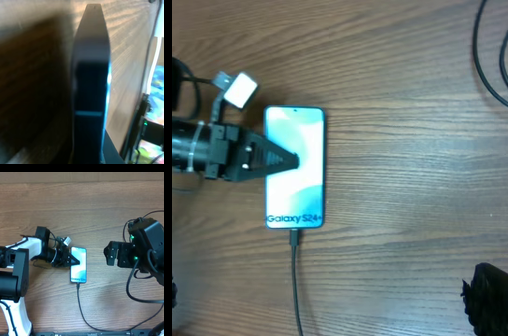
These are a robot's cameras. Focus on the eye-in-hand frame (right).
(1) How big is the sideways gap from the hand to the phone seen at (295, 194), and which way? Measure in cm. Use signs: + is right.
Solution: -4.2
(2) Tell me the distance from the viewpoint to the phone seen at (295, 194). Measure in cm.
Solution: 40.0
